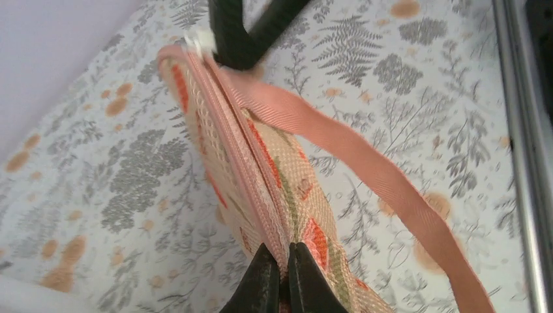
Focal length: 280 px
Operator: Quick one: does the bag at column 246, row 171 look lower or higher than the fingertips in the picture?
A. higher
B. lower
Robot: A
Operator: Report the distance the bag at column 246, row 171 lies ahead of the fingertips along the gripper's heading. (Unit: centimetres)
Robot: 1.0 cm.
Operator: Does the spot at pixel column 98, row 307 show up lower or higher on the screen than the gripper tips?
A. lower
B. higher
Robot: A
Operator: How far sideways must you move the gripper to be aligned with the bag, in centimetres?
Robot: Left: 1.2 cm.
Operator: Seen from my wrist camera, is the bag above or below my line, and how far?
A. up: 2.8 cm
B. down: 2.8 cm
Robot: A
